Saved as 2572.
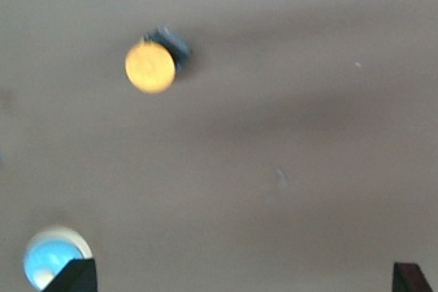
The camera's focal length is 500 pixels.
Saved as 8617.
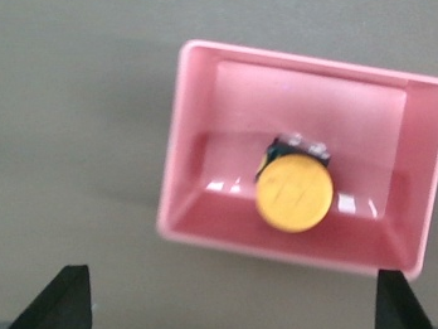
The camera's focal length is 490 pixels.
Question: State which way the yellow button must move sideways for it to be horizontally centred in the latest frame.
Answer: Left

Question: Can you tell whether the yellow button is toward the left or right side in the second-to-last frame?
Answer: Left

